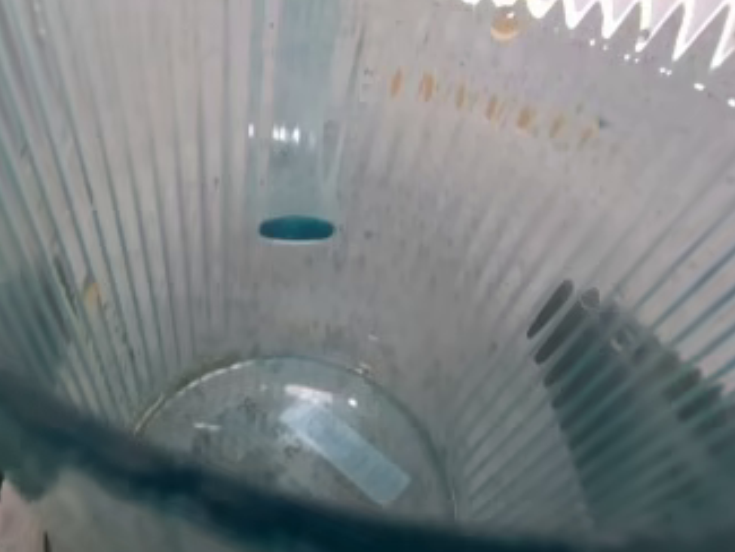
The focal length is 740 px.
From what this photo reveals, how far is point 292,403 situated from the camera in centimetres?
15.8

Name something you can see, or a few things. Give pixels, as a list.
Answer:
- cup [421,261]

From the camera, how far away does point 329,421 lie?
15.7 cm

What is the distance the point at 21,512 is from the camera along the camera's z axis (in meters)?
0.123

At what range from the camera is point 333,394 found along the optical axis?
15.9 cm

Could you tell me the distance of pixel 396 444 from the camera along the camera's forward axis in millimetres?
159
